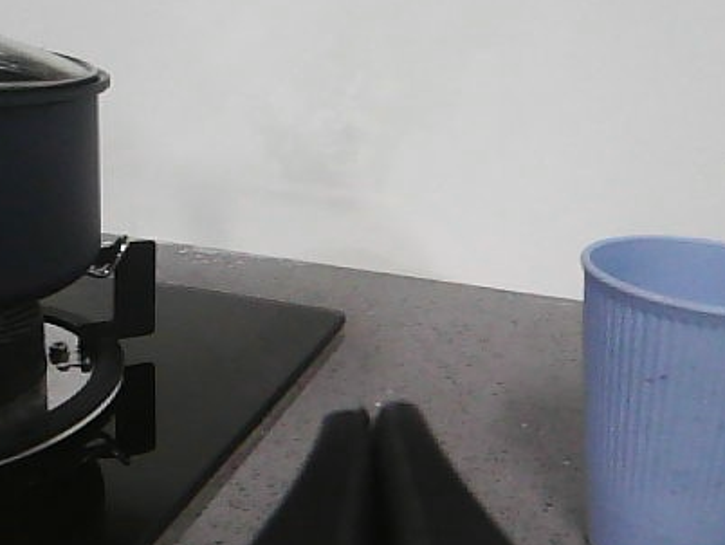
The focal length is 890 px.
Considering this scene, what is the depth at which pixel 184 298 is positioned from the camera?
0.51 metres

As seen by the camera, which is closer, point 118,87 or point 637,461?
point 637,461

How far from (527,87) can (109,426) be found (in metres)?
0.33

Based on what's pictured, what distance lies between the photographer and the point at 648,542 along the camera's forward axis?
0.29m

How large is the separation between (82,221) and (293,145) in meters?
0.25

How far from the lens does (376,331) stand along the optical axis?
20.01 inches

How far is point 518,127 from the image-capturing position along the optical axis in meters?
0.56

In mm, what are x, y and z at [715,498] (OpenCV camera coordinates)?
(111, 71, 285)

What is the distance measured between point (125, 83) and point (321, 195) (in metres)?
0.16

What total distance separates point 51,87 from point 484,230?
32.8 centimetres

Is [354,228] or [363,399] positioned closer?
[363,399]

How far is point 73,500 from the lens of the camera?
327 mm

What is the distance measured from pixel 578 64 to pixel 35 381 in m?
0.36

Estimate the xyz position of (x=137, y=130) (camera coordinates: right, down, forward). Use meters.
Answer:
(-0.158, -0.100, 0.624)

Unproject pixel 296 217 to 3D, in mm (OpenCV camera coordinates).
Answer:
(-46, -38, 617)

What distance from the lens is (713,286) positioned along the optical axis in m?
0.32

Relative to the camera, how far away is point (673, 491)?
11.13 inches

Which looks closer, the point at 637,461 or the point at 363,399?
the point at 637,461

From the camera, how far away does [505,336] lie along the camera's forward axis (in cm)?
51.4

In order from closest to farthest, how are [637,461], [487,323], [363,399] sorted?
[637,461], [363,399], [487,323]

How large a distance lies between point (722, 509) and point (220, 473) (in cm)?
18.4

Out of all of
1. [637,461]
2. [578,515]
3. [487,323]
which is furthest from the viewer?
[487,323]

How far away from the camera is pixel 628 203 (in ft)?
1.83
